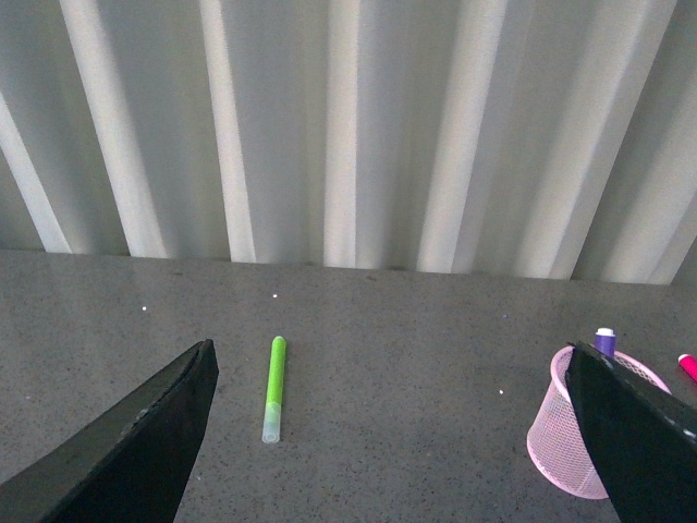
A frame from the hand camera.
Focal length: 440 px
| point 383,145 distance from point 534,217 (centimetres) | 26.5 |
| point 63,50 depth from viewpoint (centimetres) | 53.7 |
| more distant: point 392,210 or point 147,502 | point 392,210 |
| foreground pick, point 534,217 vs point 322,327 | point 322,327 |
| real distance point 147,502 to point 63,50 (centimetres) | 64.5 |
| point 383,145 z distance from camera (centimetres) | 56.9 |
| point 345,218 depth (centimetres) | 61.8 |
